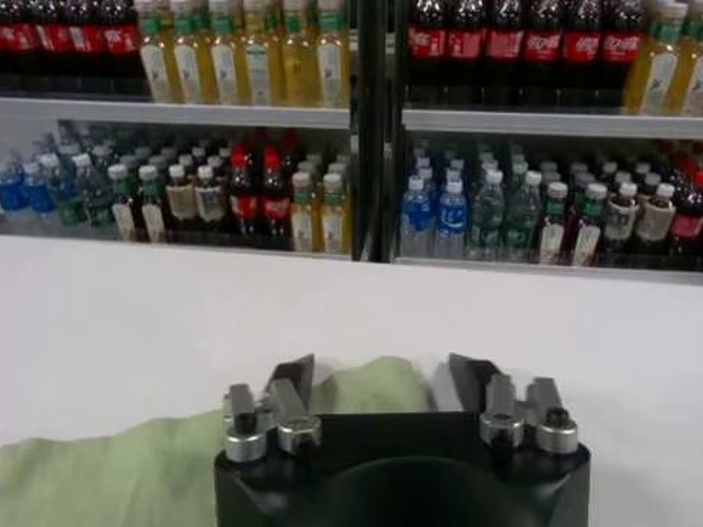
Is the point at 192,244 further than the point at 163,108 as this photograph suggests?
Yes

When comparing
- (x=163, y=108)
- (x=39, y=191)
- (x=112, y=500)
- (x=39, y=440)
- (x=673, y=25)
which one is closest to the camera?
(x=112, y=500)

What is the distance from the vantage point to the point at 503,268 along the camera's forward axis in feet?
3.442

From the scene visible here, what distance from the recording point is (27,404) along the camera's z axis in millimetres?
218

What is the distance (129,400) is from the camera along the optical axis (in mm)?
219

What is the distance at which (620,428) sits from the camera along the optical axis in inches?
7.85

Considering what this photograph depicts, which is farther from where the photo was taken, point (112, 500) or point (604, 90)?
point (604, 90)

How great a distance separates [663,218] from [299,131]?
33.92 inches

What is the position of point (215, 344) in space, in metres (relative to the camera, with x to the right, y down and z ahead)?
(-0.070, 0.042, 0.249)

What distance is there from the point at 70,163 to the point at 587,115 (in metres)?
1.137

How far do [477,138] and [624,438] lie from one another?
3.508 ft

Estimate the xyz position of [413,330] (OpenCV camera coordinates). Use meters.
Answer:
(0.033, 0.036, 0.255)

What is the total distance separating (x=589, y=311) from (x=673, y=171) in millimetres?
980

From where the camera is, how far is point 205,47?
38.30 inches

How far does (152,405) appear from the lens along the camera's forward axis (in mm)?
216

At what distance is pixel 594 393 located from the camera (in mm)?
217

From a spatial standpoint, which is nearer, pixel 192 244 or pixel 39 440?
pixel 39 440

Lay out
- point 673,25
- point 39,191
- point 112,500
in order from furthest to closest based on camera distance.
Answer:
point 39,191 > point 673,25 > point 112,500

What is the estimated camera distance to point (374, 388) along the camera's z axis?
22.3cm

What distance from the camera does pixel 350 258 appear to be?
1103 mm

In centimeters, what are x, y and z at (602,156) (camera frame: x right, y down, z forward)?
(60.9, -25.9, 112.3)

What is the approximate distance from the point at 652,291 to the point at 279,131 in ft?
3.464
